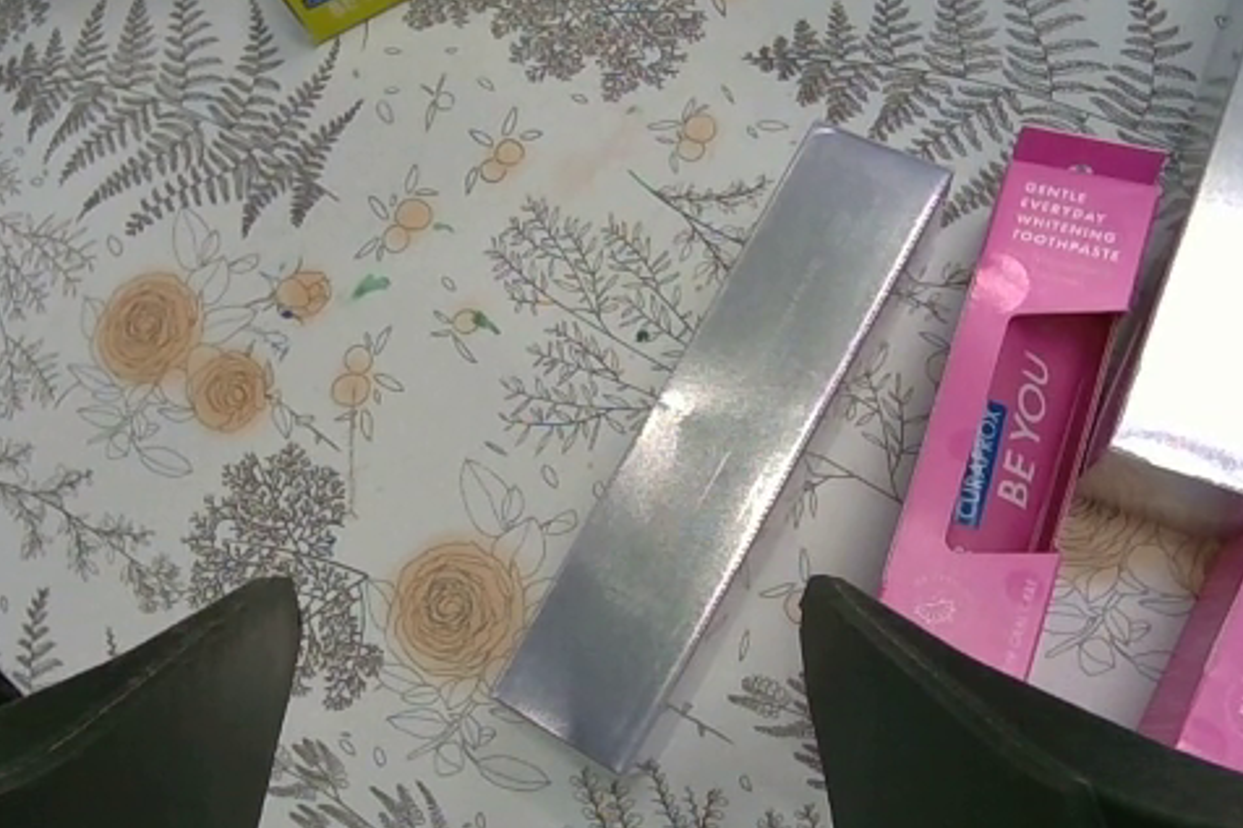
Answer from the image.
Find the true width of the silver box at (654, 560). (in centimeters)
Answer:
Probably around 3.6 cm.
